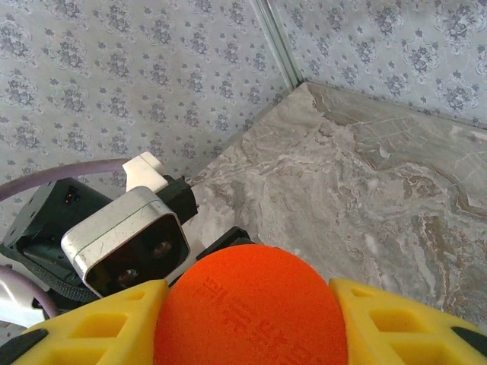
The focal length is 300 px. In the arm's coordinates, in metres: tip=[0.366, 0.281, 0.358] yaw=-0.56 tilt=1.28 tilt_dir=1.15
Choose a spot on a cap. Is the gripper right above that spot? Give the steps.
Cap: pixel (251, 304)
Going straight down, the gripper lands at: (247, 295)
Error right in the picture ≈ 0.008 m
Error up in the picture ≈ -0.010 m
Picture right, in the arm's axes = (cos(yaw), sin(yaw)) = (cos(-0.56), sin(-0.56)) = (0.847, -0.531)
Picture up, in the arm's axes = (-sin(yaw), cos(yaw)) = (0.531, 0.847)
Move = error right × picture right + error up × picture up = 0.008 × (0.847, -0.531) + (-0.010) × (0.531, 0.847) = (0.001, -0.013) m
Goal = tip + move = (0.366, 0.281) + (0.001, -0.013) = (0.367, 0.268) m
Length of the move = √(0.001² + (-0.013)²) = 0.013 m
Lined up (within 0.02 m)? 0.013 < 0.02, so yes
